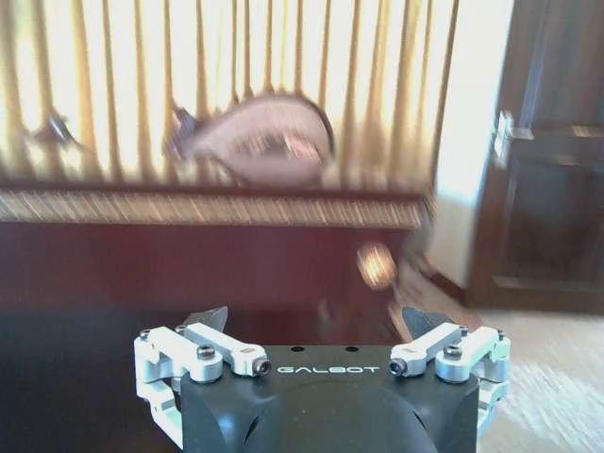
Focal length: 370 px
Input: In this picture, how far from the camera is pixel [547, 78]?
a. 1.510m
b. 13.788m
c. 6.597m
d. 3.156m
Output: a. 1.510m
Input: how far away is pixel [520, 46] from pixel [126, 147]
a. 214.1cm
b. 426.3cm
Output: a. 214.1cm
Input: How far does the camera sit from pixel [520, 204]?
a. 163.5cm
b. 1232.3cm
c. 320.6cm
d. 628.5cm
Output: a. 163.5cm
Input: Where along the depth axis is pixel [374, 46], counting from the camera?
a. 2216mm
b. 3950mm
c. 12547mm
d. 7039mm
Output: a. 2216mm
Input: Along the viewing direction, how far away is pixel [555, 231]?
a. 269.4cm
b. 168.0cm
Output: b. 168.0cm
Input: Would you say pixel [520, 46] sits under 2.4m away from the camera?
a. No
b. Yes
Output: b. Yes
